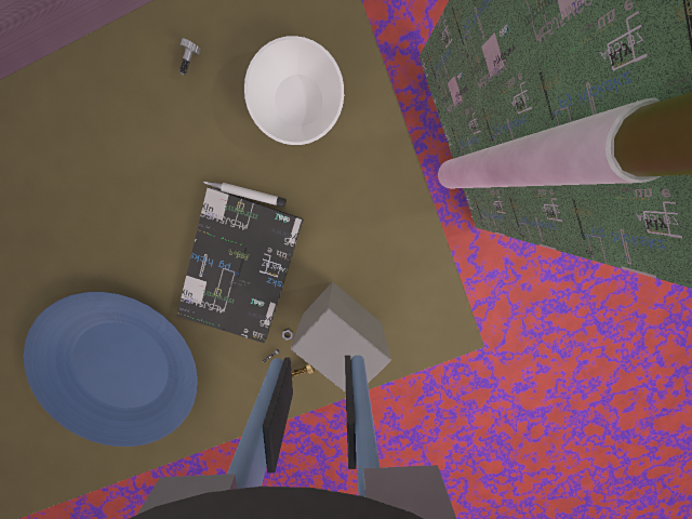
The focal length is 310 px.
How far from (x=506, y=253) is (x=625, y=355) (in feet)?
1.975

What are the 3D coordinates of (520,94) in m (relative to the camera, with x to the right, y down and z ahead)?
(0.309, -0.292, 0.549)

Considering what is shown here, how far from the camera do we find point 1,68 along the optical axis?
1.979 ft

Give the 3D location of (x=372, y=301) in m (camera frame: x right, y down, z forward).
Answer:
(0.035, 0.055, 0.407)

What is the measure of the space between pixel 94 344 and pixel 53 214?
174 millimetres

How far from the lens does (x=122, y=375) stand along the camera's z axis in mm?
427

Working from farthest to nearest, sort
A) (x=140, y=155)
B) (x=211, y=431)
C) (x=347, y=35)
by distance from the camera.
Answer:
(x=211, y=431), (x=140, y=155), (x=347, y=35)

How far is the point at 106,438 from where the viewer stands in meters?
0.431

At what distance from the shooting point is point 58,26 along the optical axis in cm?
56.7

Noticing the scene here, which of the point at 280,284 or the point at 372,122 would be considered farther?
the point at 280,284

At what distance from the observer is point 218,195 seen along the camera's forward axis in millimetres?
366

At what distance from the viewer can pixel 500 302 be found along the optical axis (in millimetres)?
1083

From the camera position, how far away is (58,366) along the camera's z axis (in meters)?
0.419

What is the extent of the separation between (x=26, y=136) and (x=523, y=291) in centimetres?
124.5

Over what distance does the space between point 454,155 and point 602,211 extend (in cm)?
54.7

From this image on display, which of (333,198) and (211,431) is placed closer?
(333,198)

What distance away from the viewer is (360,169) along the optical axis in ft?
1.218
